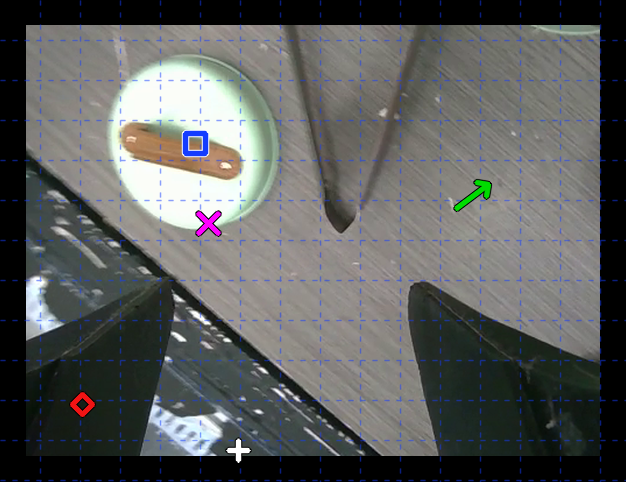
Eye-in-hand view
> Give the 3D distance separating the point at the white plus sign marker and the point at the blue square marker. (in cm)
26.4
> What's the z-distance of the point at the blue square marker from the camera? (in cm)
26.7
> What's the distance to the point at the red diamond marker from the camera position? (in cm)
8.4
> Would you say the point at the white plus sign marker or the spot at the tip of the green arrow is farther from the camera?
point at the white plus sign marker
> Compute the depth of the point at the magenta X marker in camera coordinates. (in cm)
29.0
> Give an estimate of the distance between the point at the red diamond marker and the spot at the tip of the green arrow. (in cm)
23.8
